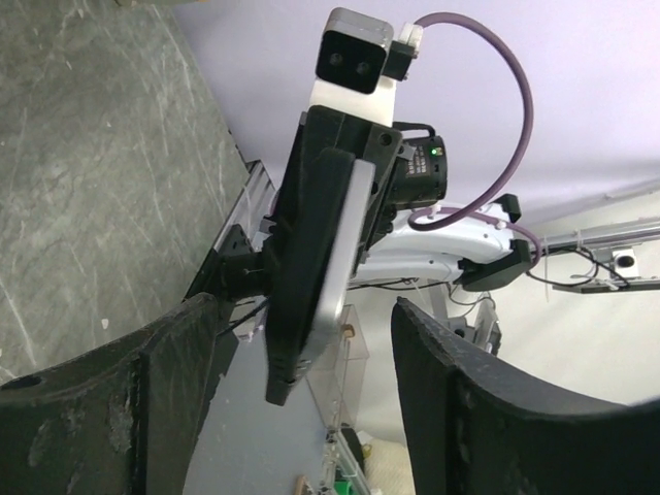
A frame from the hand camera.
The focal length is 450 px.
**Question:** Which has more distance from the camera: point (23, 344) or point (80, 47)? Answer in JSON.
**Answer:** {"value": "point (80, 47)"}

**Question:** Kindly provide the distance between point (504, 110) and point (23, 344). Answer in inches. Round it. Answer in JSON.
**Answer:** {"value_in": 29}

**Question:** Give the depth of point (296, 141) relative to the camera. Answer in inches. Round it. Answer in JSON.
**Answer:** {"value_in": 12}

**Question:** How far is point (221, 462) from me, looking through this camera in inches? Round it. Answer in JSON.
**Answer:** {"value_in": 22}

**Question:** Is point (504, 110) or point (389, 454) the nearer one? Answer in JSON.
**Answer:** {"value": "point (504, 110)"}

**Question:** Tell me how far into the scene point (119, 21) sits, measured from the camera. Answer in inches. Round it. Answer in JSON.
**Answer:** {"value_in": 21}

